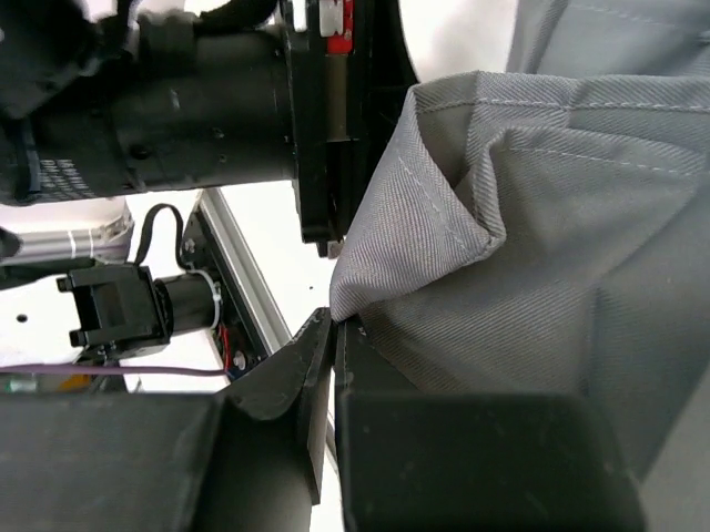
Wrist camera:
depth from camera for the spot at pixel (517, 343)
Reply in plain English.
Along the camera's viewing axis, the spot at pixel (517, 343) is 122 millimeters out.
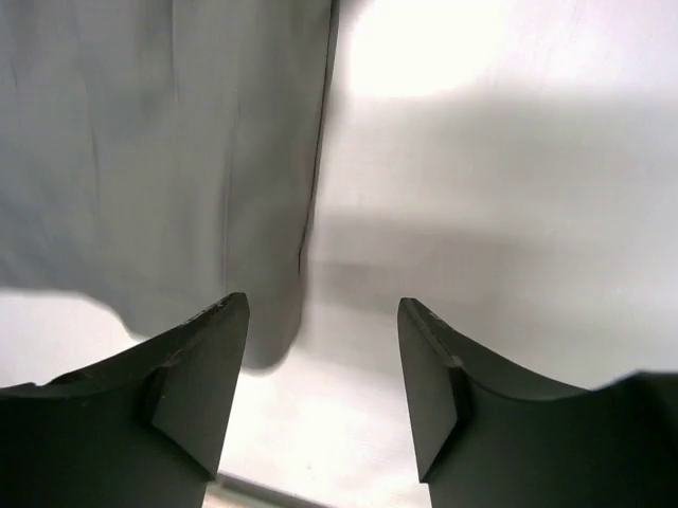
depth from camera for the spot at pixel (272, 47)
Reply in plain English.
Along the camera's viewing axis, the spot at pixel (272, 47) is 144 millimeters out.
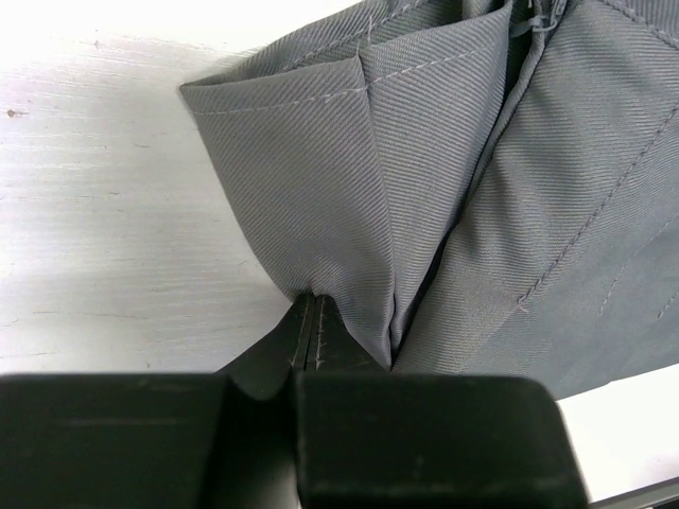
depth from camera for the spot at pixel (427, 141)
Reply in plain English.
Along the camera's viewing axis, the spot at pixel (427, 141) is 118 millimeters out.
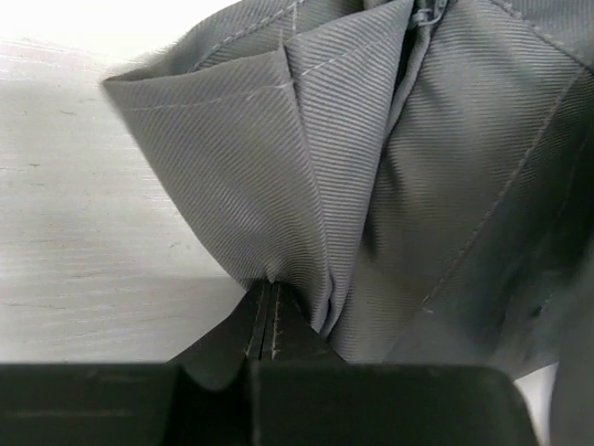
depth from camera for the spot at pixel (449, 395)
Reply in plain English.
Along the camera's viewing axis, the spot at pixel (449, 395) is 31 millimeters out.
